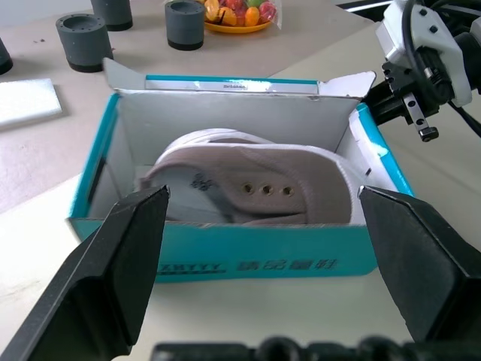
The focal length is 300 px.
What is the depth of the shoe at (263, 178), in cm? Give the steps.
True span ~ 14.6 cm
Opposite edges: (148, 173), (364, 183)
Span in pixels = sqrt((364 - 148)**2 + (183 - 173)**2) = 216 px
Depth = focal length * true span / span in pixels = 300 * 14.6 / 216 = 20.3 cm
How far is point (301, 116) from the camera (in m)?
0.249
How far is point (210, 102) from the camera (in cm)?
23.4
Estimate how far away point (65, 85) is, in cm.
34.4
